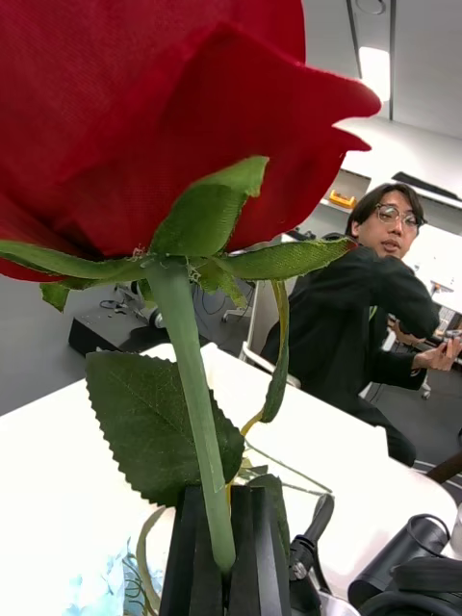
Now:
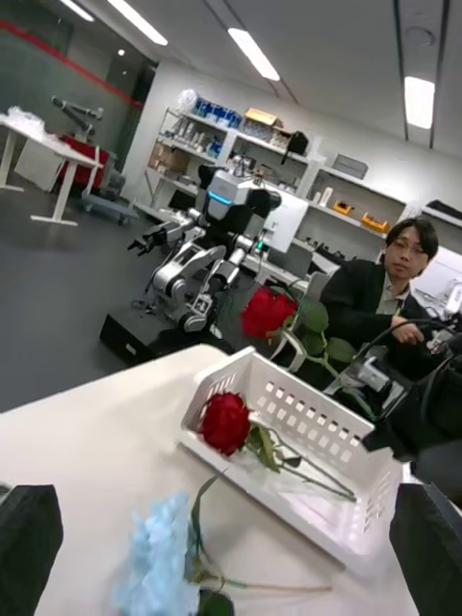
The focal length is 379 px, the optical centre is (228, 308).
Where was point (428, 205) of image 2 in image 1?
[393, 177]
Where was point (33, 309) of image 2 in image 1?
out of view
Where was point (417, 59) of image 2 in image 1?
[369, 28]
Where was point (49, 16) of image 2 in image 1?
out of view
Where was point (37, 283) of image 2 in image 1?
out of view
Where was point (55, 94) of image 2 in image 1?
out of view
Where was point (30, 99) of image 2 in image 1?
out of view
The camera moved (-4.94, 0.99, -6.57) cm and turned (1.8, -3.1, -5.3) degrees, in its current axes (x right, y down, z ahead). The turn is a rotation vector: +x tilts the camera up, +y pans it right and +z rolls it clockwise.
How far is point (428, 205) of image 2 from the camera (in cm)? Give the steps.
Same point in image 1: (393, 177)
Lens distortion: small
Without the rotation = (393, 177) rotated by (-1.8, 3.1, 5.3) degrees = (427, 204)
Shift in x = 427 - 428 = -1 px, too small to triangulate
Depth by eye: about 476.3 cm
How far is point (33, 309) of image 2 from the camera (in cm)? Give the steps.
Same point in image 1: out of view, so can't triangulate
Depth by eye: about 238.6 cm
